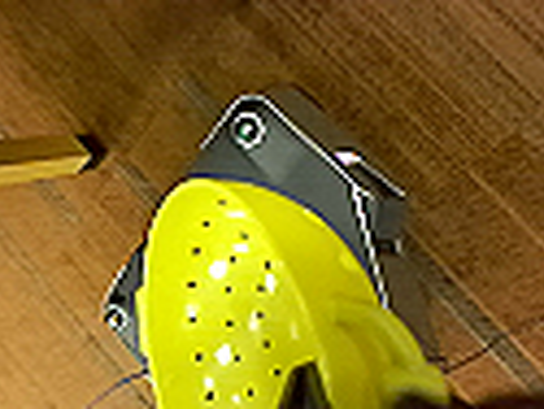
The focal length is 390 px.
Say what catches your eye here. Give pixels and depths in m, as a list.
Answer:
- perforated yellow bowl [250, 293]: 0.188 m

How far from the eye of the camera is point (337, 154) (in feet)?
2.033

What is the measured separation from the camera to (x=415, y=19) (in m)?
0.762

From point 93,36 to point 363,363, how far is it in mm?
1205

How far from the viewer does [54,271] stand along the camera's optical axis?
56.55 inches

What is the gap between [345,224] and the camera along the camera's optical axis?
58.1cm

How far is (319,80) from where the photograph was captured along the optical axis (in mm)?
867

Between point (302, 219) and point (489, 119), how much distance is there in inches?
28.96

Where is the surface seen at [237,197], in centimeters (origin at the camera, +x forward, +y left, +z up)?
(17.1, 1.5, 0.3)

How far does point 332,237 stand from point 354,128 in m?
0.727

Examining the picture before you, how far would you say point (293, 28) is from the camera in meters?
0.865

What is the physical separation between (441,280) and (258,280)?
785 millimetres

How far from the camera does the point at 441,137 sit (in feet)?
2.593

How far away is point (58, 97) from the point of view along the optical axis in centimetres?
120.4

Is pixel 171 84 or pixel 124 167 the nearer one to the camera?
pixel 171 84

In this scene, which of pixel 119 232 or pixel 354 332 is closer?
pixel 354 332

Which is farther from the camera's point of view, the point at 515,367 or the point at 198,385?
the point at 515,367

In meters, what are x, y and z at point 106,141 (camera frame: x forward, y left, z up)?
(1.168, 0.473, 0.182)
